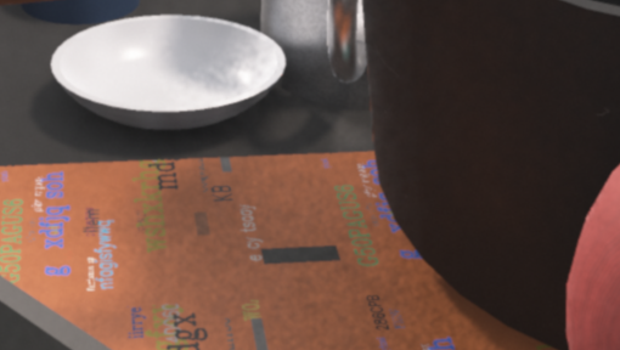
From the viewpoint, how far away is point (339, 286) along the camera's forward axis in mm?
436

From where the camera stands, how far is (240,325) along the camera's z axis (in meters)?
0.417

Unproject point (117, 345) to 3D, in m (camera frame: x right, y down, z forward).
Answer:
(-0.051, 0.045, 0.406)

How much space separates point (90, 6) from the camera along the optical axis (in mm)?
631

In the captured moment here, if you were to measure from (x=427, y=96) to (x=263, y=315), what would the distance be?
7.9 cm

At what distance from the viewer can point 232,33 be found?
590 millimetres

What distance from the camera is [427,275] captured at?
442mm

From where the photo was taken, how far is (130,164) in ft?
1.628

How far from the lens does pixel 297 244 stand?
45.5 cm

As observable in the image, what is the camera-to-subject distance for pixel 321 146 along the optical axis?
1.782 ft

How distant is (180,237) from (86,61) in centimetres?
14.1

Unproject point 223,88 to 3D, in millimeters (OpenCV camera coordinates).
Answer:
(-32, -32, 574)
